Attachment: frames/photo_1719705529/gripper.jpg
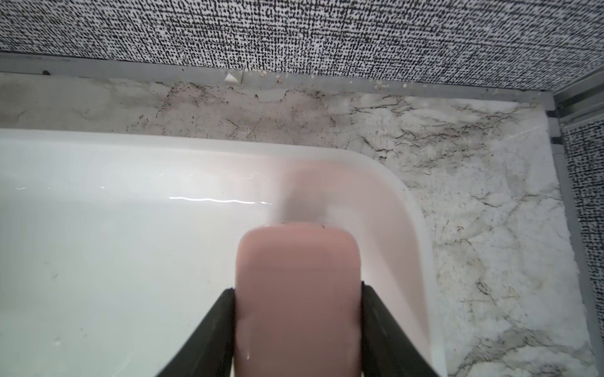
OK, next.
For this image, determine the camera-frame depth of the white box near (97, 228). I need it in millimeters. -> Somewhere near 164 mm.
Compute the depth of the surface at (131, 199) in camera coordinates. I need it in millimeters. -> Its depth is about 167 mm.
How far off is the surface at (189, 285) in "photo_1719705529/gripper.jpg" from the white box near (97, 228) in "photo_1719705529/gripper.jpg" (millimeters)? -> Around 82 mm, point to point.
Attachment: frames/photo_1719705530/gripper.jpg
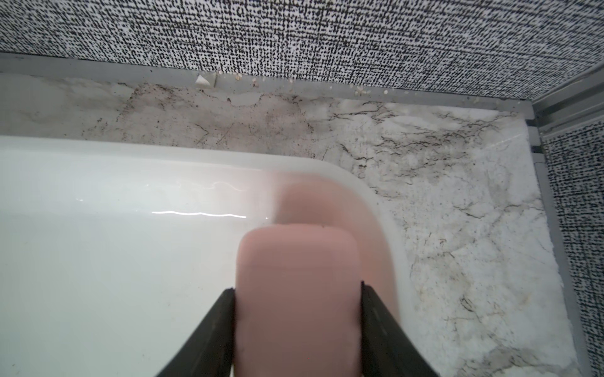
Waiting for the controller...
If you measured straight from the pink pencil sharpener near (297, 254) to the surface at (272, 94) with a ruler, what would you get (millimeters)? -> Around 151 mm.
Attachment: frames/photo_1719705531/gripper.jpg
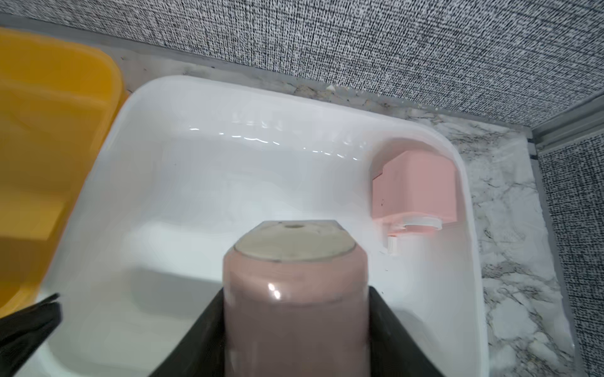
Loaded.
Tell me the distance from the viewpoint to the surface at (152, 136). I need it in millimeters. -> Its depth is about 242 mm.
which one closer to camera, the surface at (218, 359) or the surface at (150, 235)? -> The surface at (218, 359) is closest.
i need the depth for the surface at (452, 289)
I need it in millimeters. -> It's 205 mm away.
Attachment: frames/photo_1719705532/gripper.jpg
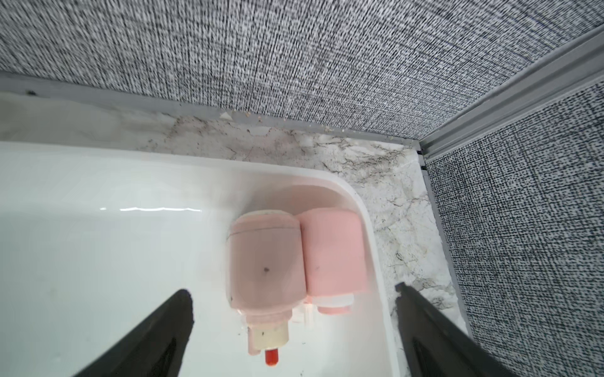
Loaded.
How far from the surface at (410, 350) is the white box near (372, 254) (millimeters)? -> Estimated: 105 mm.
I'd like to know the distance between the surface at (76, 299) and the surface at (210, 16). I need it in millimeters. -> approx 250 mm
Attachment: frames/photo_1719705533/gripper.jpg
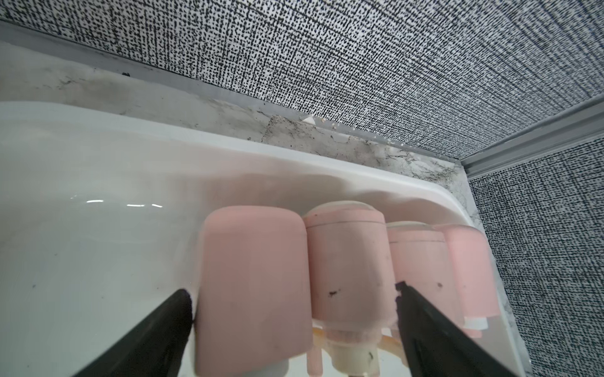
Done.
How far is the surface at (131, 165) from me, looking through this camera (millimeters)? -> Roughly 117 mm.
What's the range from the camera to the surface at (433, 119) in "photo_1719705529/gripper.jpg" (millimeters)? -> The surface at (433, 119) in "photo_1719705529/gripper.jpg" sits about 207 mm away.
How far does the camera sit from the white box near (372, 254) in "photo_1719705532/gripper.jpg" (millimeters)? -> The white box near (372, 254) in "photo_1719705532/gripper.jpg" sits about 189 mm away.
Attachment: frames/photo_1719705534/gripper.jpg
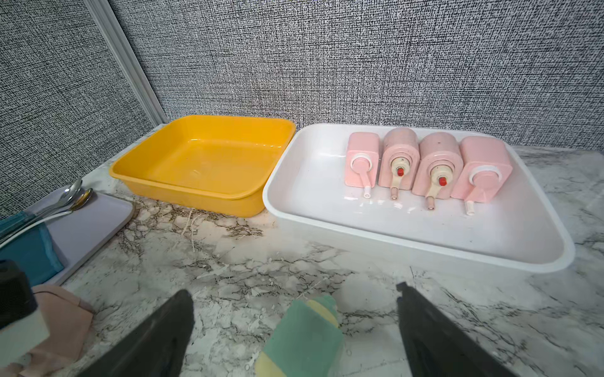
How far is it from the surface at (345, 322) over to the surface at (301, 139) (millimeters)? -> That's roughly 309 mm.
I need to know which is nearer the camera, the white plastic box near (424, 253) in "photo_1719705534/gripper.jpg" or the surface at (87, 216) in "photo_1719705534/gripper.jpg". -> The white plastic box near (424, 253) in "photo_1719705534/gripper.jpg" is in front.
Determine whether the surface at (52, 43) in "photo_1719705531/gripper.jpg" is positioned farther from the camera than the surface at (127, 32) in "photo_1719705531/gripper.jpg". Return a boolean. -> False
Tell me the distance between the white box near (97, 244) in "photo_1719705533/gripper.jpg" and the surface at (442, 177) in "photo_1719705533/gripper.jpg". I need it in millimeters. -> approx 427 mm
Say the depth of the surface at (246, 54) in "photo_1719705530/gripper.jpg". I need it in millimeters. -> Somewhere near 197 mm.
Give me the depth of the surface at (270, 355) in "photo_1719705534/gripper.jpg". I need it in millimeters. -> About 172 mm.
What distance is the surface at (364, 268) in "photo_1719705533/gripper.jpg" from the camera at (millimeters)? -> 110 mm or so.
